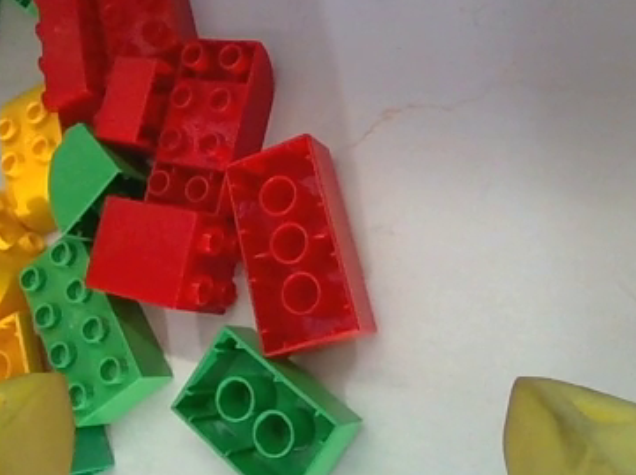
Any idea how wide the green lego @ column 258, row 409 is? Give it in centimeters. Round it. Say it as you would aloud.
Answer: Three centimetres.
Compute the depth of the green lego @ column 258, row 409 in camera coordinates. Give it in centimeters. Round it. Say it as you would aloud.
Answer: Twenty-one centimetres.
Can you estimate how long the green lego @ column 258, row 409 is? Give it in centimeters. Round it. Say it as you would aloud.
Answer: Five centimetres.
